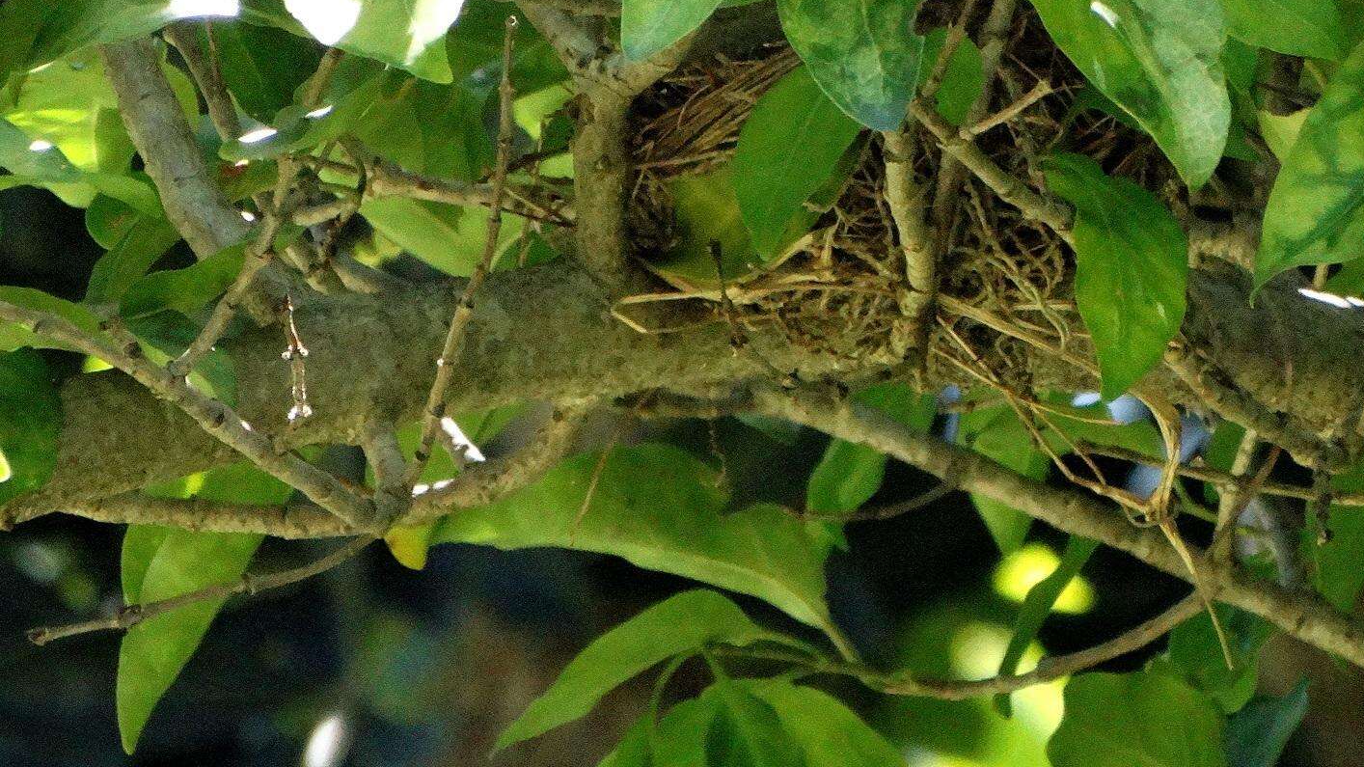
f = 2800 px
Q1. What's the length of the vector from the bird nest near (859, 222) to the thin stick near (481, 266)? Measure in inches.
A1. about 4.2 inches

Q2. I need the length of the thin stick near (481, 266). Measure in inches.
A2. about 4.4 inches

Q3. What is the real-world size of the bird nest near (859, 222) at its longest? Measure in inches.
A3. about 5.5 inches

